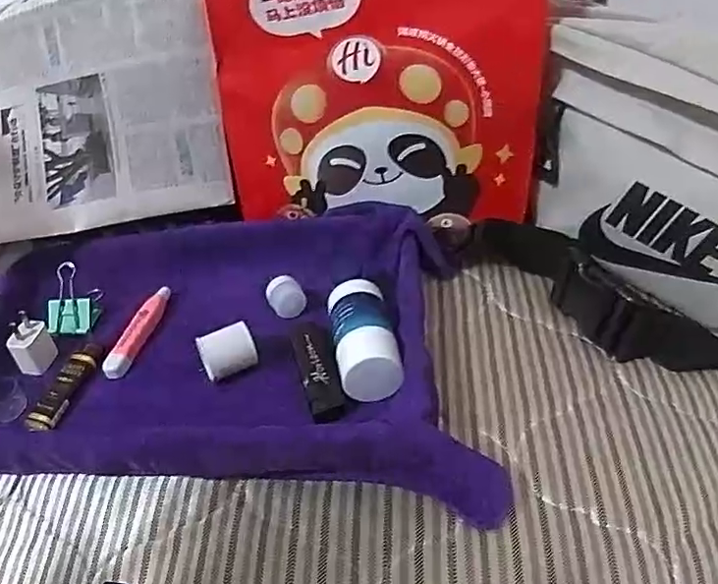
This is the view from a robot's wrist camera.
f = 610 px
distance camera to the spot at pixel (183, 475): 309 millimetres
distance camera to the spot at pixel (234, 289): 447 millimetres
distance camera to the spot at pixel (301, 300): 410 millimetres
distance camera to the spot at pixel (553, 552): 263 millimetres
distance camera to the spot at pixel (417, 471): 289 millimetres
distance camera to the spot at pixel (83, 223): 456 millimetres
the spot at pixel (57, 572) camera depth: 276 millimetres
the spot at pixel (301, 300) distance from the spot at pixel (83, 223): 201 millimetres
